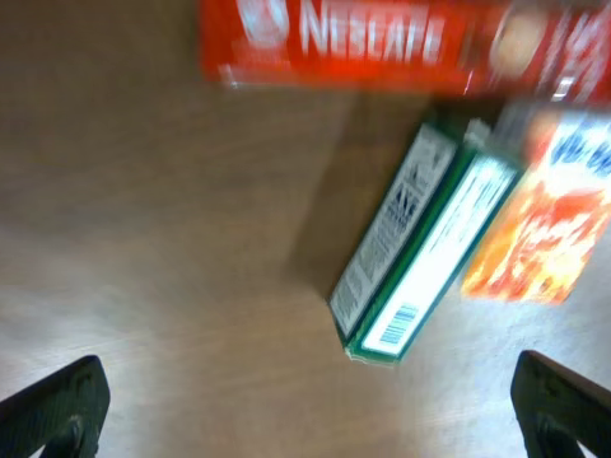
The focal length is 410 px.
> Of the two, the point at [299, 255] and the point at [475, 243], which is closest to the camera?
point at [475, 243]
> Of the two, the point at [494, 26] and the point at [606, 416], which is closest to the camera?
point at [606, 416]
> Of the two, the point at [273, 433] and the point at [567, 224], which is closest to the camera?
point at [567, 224]
